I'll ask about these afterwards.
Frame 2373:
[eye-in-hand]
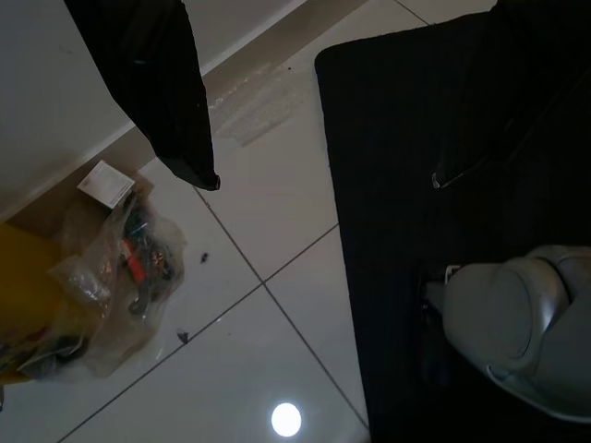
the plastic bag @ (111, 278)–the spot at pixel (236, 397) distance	27.1 cm
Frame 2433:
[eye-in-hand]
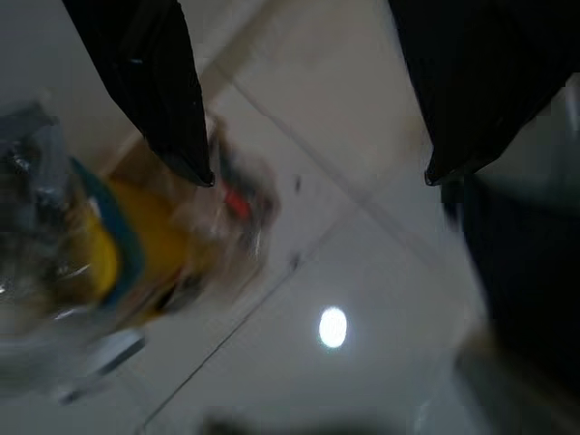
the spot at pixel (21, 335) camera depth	34.4 cm
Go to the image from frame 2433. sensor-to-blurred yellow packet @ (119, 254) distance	41.7 cm
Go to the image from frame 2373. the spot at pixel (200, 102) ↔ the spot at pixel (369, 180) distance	57.3 cm
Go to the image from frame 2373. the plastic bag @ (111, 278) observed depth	56.4 cm
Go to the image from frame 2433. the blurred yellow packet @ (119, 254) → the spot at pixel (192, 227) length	15.5 cm
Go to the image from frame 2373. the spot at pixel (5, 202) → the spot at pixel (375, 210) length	60.7 cm
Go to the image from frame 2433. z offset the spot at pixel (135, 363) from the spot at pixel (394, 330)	14.2 cm
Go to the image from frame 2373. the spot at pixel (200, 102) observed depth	9.0 cm
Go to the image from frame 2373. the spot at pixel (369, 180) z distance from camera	64.0 cm
